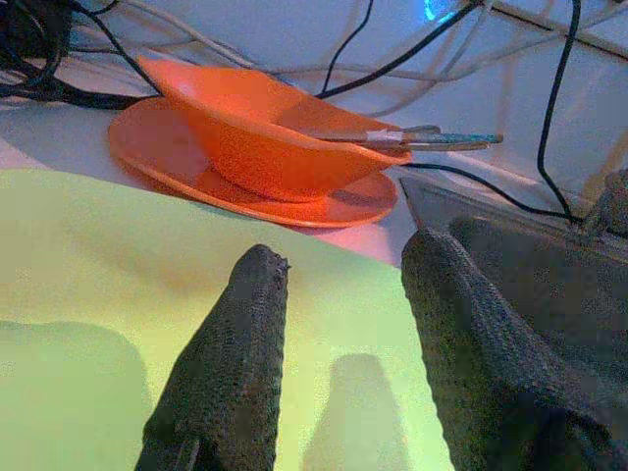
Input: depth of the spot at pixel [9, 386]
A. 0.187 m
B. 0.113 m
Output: B.
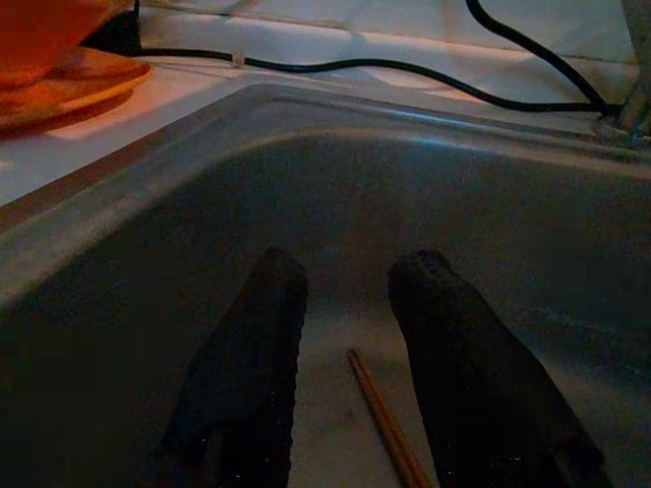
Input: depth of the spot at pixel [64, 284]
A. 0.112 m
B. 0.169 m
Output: A.
